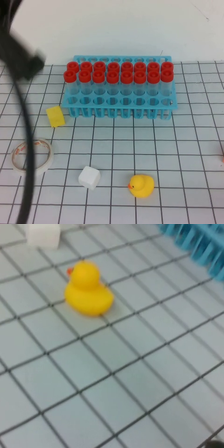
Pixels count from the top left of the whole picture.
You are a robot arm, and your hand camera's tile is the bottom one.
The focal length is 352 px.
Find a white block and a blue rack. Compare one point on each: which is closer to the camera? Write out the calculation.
White block: pixel (42, 234), depth: about 38.5 cm
Blue rack: pixel (220, 254), depth: about 42.9 cm
Comparison: 38.5 < 42.9
Closer to the camera: white block
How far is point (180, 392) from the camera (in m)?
0.328
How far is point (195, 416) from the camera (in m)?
0.316
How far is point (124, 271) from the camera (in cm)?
41.4
